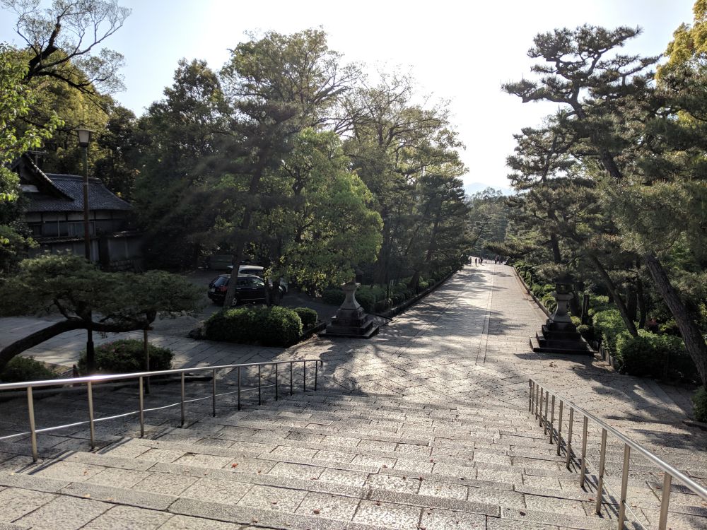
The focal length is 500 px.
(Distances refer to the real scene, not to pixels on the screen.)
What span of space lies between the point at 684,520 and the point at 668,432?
5.69 meters

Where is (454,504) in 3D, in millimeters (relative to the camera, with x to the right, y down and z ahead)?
(725, 1723, 3566)

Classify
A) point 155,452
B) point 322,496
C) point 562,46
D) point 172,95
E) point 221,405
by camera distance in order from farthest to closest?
point 172,95, point 562,46, point 221,405, point 155,452, point 322,496

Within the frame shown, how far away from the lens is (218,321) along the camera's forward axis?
15.3 meters

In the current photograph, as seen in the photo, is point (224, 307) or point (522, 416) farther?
point (224, 307)

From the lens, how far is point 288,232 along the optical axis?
57.4 ft

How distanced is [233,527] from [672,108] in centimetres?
1037

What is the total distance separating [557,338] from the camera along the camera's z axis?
54.7 ft

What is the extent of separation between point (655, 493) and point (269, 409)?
18.7ft

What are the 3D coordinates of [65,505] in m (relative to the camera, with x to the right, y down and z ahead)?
(-1.83, 1.53, 3.14)

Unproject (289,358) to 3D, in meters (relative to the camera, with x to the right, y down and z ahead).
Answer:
(-1.82, 2.66, 14.07)

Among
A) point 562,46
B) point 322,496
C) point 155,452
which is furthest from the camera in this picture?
point 562,46

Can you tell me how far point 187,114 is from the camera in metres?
27.9

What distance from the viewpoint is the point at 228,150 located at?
623 inches

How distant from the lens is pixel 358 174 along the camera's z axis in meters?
26.5

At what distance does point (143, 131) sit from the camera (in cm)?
3262

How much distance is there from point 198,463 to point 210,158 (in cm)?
1430

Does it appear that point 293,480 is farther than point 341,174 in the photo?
No

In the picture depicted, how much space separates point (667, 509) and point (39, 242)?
24.3 metres

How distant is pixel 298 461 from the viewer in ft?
15.7

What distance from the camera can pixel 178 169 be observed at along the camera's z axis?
2402cm

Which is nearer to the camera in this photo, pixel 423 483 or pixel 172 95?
pixel 423 483

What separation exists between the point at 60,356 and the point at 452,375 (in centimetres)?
992
